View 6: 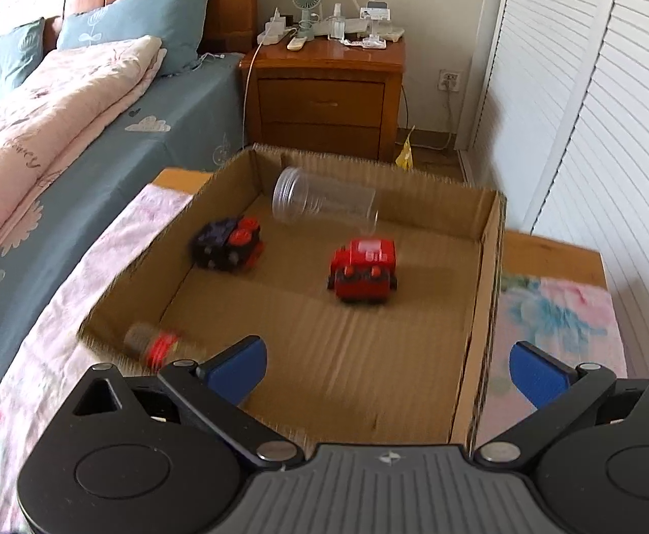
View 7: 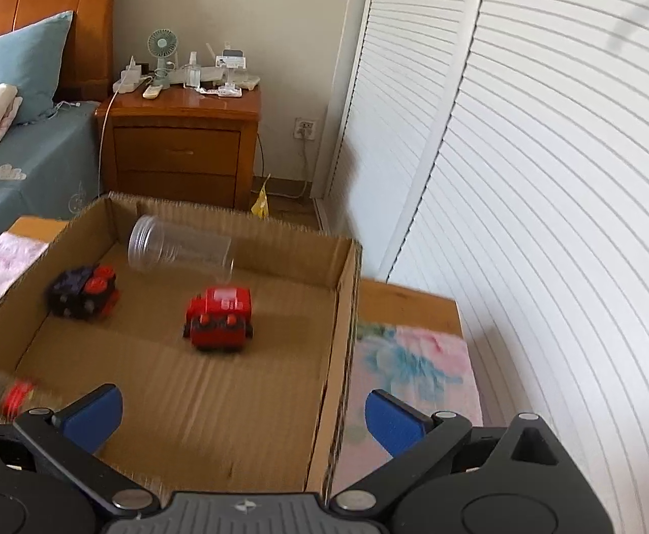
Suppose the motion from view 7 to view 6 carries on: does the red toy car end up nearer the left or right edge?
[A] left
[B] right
[B] right
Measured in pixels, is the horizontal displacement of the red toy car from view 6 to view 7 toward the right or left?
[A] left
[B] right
[A] left
